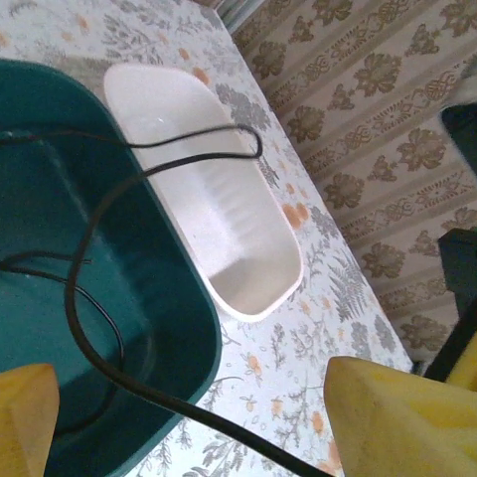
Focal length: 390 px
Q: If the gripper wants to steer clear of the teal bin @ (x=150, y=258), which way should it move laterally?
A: Right.
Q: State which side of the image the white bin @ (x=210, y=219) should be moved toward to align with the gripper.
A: Left.
